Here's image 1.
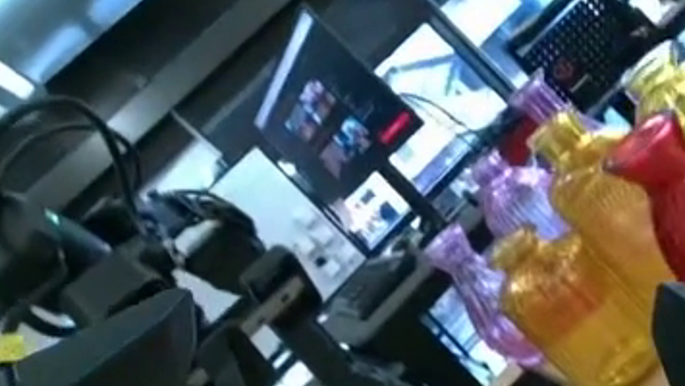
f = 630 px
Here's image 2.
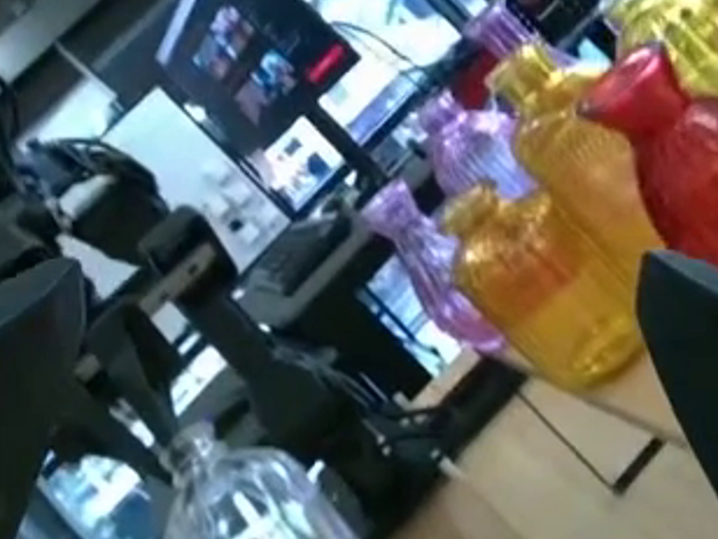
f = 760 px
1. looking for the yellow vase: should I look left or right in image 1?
right
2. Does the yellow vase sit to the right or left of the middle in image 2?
right
